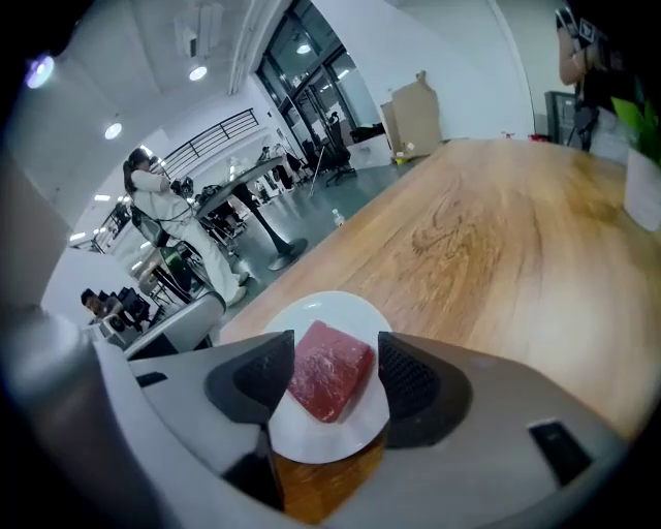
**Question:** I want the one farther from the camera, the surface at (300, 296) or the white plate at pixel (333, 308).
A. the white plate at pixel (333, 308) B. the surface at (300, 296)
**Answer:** B

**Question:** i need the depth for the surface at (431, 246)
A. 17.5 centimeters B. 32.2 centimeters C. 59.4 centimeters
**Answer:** A

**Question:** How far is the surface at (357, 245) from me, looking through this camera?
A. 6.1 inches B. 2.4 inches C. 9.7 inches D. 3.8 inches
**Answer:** C

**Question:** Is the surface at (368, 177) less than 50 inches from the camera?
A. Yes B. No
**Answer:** B

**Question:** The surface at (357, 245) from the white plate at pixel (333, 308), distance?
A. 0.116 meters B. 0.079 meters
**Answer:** A

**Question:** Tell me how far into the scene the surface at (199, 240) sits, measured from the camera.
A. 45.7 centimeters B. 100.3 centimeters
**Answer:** B

